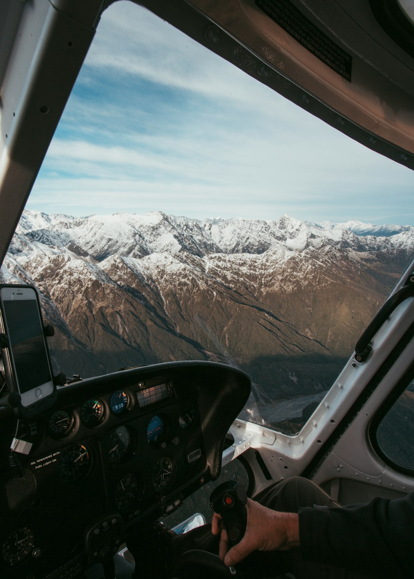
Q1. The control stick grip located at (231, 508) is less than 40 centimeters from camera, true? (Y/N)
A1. N

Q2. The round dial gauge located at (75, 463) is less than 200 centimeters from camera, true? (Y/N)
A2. Y

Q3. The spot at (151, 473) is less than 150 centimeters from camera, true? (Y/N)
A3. Y

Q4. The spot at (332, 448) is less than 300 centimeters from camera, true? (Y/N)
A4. Y

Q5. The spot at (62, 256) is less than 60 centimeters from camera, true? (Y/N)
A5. N

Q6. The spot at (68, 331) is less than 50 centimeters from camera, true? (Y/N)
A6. N

